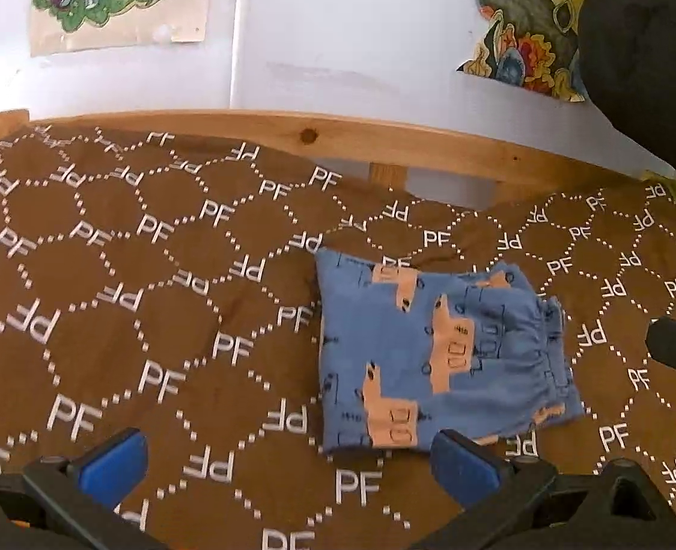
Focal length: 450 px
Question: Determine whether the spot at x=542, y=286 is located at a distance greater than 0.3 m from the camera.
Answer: Yes

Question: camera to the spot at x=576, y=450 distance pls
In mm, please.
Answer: 329

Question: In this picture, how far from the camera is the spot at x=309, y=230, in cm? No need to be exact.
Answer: 49

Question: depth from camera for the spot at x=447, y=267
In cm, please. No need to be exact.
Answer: 49

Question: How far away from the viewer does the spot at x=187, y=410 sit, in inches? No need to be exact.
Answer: 12

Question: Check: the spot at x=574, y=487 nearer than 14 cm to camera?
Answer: Yes

